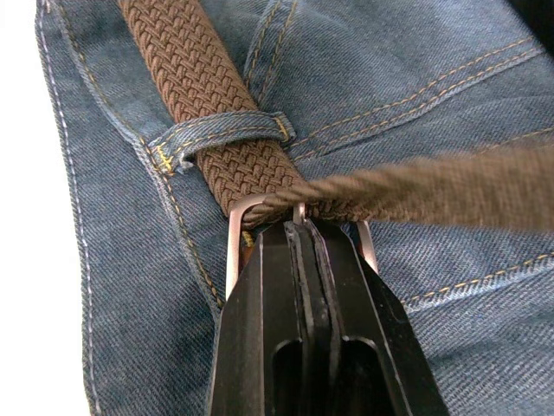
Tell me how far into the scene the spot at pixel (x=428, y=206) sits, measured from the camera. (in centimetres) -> approx. 8.1 cm
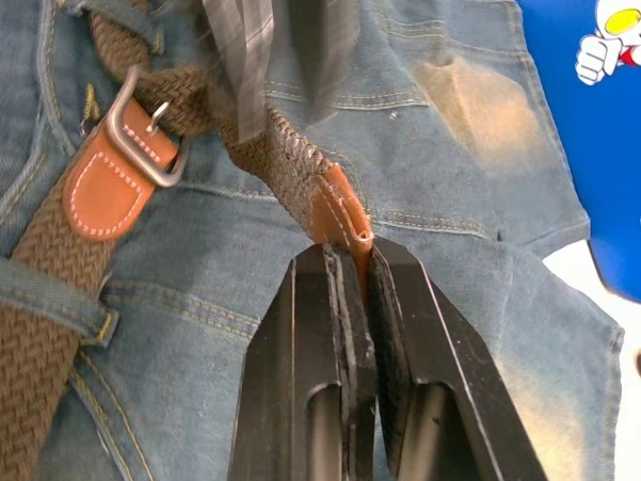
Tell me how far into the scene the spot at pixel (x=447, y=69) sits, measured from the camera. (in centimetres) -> approx. 36.4 cm
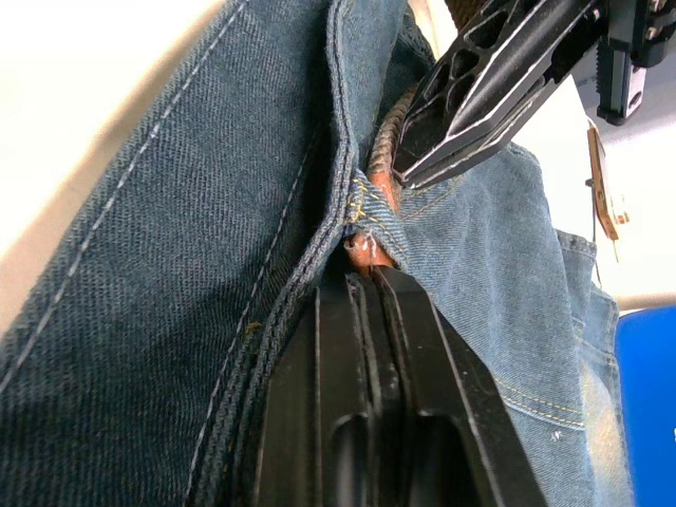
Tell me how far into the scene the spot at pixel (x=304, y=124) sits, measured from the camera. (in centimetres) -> approx. 11.1 cm
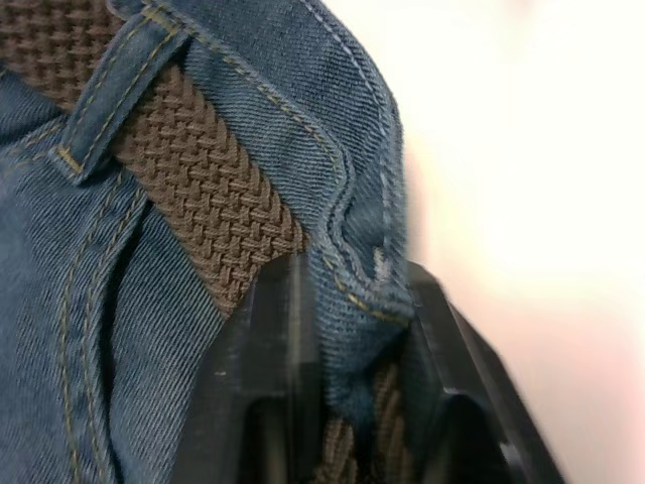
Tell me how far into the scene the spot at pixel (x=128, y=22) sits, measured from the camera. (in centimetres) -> approx. 9.5 cm
